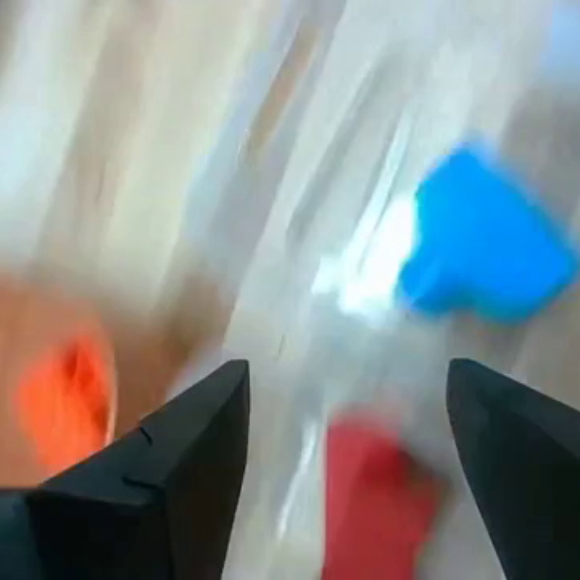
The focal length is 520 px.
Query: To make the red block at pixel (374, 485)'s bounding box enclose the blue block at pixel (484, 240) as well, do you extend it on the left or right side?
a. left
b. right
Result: b. right
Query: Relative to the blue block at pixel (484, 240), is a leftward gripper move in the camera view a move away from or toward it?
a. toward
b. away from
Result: b. away from
